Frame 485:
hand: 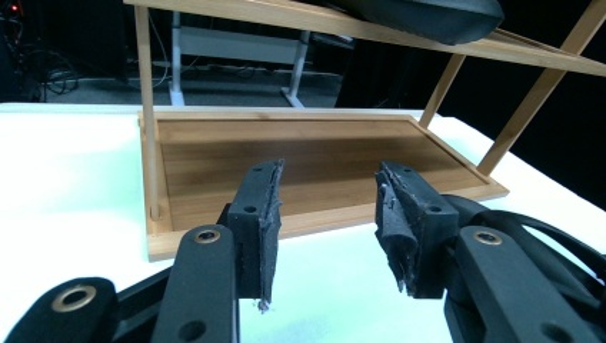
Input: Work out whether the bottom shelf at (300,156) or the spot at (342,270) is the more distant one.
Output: bottom shelf at (300,156)
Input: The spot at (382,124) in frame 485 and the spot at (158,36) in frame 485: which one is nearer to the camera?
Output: spot at (382,124) in frame 485
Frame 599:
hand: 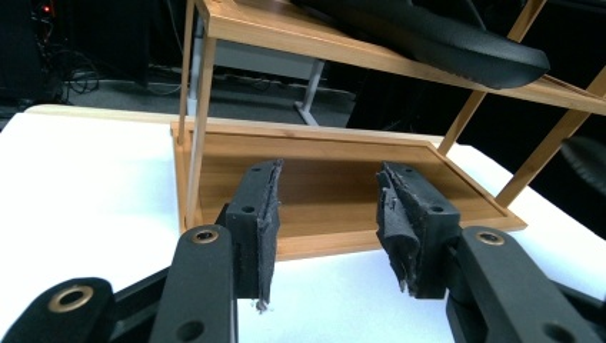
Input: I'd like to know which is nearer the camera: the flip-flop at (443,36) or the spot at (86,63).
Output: flip-flop at (443,36)
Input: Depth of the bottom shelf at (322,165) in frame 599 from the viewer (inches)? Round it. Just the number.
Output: 17
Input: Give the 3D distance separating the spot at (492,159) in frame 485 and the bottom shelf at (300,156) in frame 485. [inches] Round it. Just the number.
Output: 11
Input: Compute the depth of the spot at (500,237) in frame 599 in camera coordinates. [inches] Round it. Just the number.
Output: 3
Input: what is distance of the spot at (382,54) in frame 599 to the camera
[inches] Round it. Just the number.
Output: 7
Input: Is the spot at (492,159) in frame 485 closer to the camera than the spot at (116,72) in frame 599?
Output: Yes.
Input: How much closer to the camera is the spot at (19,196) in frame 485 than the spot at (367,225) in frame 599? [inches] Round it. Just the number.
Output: 4
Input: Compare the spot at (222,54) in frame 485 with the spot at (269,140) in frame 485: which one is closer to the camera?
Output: spot at (269,140) in frame 485
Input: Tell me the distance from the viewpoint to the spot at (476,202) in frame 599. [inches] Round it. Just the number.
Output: 18
